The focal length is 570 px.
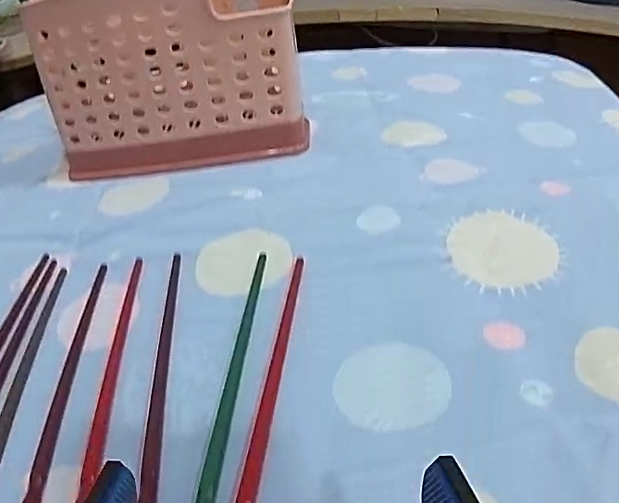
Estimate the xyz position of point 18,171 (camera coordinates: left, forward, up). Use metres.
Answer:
(0.249, 0.449, 0.075)

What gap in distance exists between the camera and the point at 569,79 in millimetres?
509

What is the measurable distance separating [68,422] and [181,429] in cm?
5.4

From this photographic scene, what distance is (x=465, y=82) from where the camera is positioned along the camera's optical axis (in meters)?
0.498

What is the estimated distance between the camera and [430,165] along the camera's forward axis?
14.62 inches

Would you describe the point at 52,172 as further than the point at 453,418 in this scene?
Yes

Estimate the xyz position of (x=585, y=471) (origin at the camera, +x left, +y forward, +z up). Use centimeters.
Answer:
(-10.5, 18.6, -7.9)

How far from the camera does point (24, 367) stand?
259mm

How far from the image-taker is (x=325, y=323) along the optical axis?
0.265m

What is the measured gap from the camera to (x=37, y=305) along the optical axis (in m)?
0.297

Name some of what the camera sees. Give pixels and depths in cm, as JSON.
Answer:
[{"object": "bright red chopstick", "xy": [258, 449], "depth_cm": 21.1}, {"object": "pink holder", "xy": [175, 79], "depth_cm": 36.8}]

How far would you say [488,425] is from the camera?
0.687 feet

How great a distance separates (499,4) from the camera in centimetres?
65.5

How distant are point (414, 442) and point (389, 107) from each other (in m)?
0.313

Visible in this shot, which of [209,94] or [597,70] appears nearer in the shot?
[209,94]

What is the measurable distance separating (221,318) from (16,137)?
38.3 centimetres

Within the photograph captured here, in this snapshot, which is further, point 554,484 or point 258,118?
point 258,118

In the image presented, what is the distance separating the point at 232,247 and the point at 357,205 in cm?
7.9
